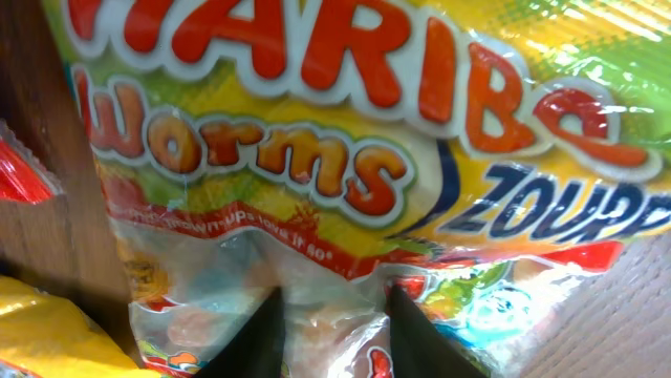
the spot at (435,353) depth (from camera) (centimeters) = 6
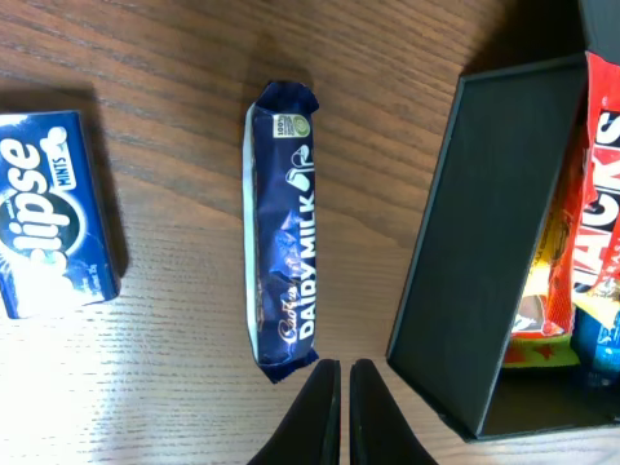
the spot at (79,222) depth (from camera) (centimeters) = 17
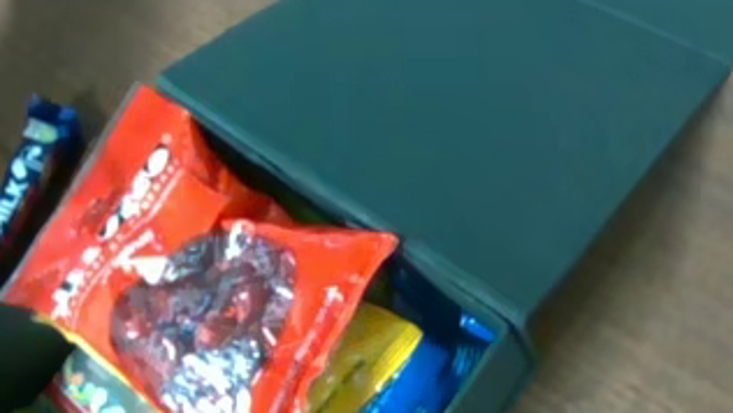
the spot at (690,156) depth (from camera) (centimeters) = 34
